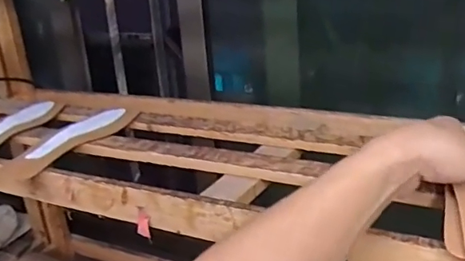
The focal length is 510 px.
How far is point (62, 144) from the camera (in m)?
0.623
